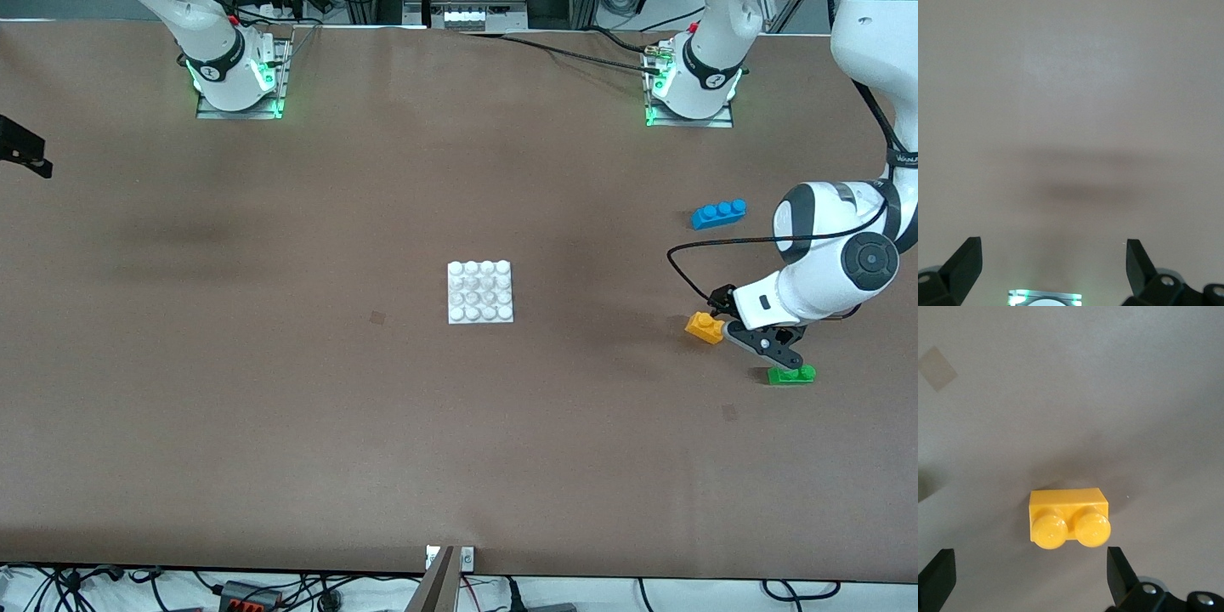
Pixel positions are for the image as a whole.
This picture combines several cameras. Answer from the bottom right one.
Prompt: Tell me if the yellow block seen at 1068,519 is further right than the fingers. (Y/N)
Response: Y.

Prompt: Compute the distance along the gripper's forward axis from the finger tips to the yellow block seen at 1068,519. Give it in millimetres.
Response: Around 37 mm.

